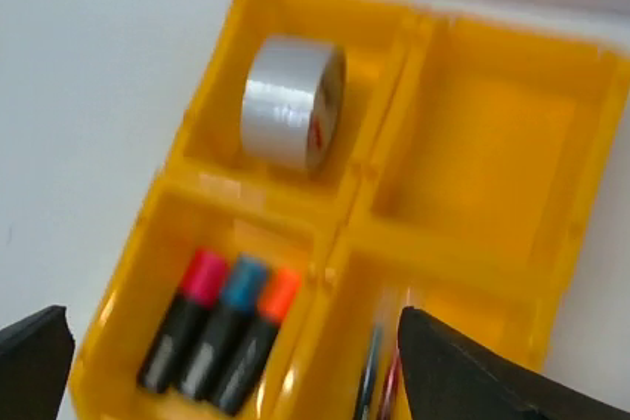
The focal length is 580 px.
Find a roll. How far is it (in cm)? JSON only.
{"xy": [293, 96], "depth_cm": 35.9}
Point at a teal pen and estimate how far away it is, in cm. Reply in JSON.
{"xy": [366, 391], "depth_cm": 37.4}
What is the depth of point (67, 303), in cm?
44.2
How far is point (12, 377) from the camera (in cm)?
11.4
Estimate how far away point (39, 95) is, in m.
0.498
